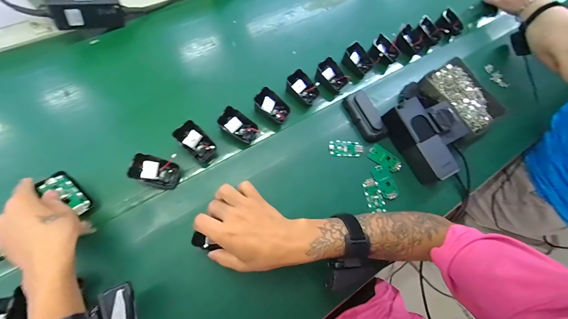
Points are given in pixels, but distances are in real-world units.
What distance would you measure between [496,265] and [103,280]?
1.640 ft

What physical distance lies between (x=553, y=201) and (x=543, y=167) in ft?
0.265

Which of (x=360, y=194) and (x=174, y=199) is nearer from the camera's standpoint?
(x=174, y=199)

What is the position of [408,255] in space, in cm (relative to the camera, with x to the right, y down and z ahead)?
(17.3, 13.4, 34.0)

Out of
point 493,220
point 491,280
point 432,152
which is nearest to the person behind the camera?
point 491,280

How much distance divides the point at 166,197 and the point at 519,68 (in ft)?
2.737

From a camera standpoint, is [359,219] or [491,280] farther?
[359,219]

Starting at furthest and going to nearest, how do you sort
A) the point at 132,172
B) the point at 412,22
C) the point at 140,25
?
the point at 412,22
the point at 140,25
the point at 132,172

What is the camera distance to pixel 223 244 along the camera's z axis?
0.969 feet

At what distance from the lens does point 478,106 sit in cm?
52.4

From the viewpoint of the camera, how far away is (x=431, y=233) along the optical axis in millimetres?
331

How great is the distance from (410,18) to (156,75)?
2.731 ft

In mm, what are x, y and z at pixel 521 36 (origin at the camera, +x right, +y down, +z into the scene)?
(596, -310, 611)

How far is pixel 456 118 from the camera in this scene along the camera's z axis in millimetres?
482

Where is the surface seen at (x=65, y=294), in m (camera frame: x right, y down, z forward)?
(-0.232, 0.143, 0.257)

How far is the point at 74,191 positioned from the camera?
0.367m

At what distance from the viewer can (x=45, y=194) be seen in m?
0.334

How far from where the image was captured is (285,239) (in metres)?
0.304

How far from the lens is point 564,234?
612mm

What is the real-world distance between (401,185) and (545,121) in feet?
1.591

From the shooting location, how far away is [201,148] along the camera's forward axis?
1.399 ft

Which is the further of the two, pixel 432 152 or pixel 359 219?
pixel 432 152

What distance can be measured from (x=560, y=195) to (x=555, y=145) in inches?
4.72
